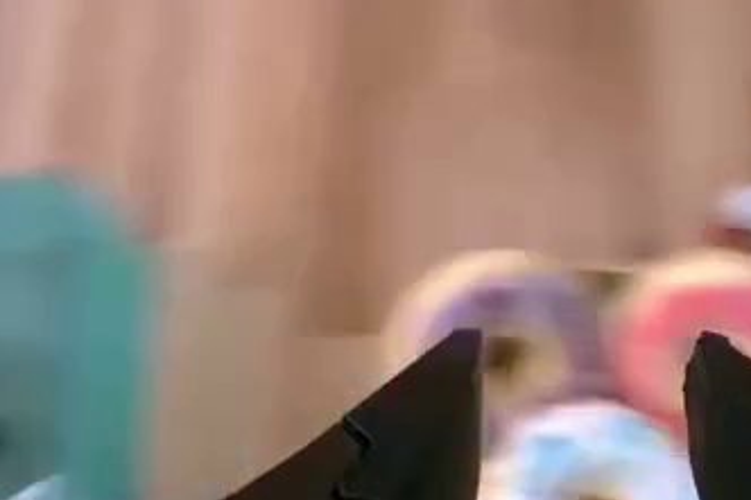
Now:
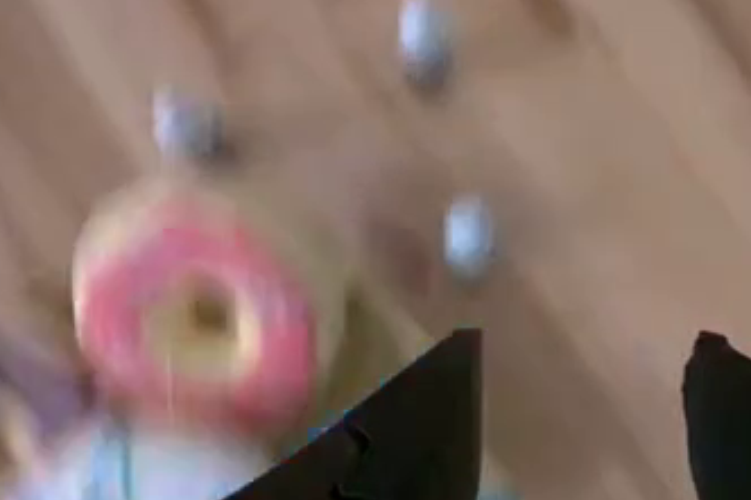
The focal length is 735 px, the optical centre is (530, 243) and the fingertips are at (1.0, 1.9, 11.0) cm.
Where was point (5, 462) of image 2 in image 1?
[521, 379]
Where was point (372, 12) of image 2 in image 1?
out of view
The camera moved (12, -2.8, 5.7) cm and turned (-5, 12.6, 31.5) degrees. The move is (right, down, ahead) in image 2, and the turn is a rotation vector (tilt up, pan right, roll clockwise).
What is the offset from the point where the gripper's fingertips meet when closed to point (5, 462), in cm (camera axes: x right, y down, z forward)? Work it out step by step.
Same point in image 1: (521, 379)
Lens distortion: small
Without the rotation = (521, 379) rotated by (5, -12.6, -31.5) degrees = (422, 346)
Shift in x = 422 - 5 = 417 px
Pixels from centre = 422 - 530 = -108 px
Depth = (focal length × move right - pixels from centre × move ahead) / shift = (735 × 12 - (-108) × 5.7) / 417 = (8820 - (-615.6)) / 417 = 9435.6 / 417 = 22.6 cm
Right of the camera ≈ -16.4 cm
Down from the camera ≈ 6.8 cm
From the fingertips = (right, down, depth) - fingertips = (-16.4, 6.8, 22.6) - (1.0, 1.9, 11.0) = (-17.4, 4.9, 11.6) cm
Is that point where the fingertips would close? no
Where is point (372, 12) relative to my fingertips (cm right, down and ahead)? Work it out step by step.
Same point in image 1: out of view, so can't triangulate
Estimated depth ≈ 29.1 cm
Right of the camera = (x - centre x) × depth / focal length = (372 - 530) × 29.1 / 735 = -6.3 cm
Down from the camera = (y - centre y) × depth / focal length = (12 - 243) × 29.1 / 735 = -9.1 cm
From the fingertips = (right, down, depth) - fingertips = (-6.3, -9.1, 29.1) - (1.0, 1.9, 11.0) = (-7.3, -11.0, 18.1) cm
Is that point where the fingertips would close? no
